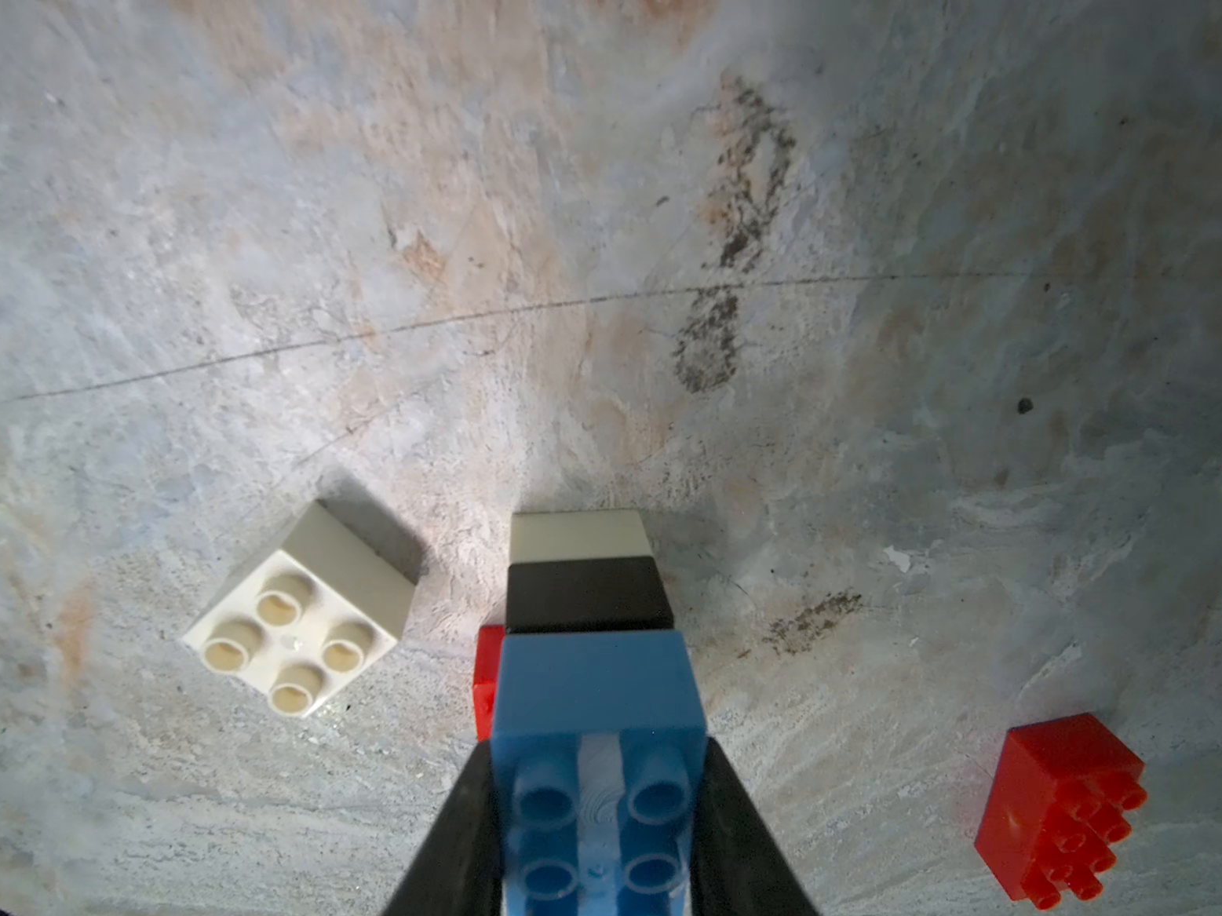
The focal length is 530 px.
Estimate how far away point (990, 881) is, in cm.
22.9
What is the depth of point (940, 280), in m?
0.121
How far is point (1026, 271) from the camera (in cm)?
12.3
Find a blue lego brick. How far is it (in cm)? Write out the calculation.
Position in the image: (598, 728)
Endpoints: (496, 786), (697, 786)
Apparent size = 697 - 496 = 201 px
Real size ~ 3.2 cm
Distance from the camera = focal length * real size / apparent size = 530 * 3.2 / 201 = 8.4 cm
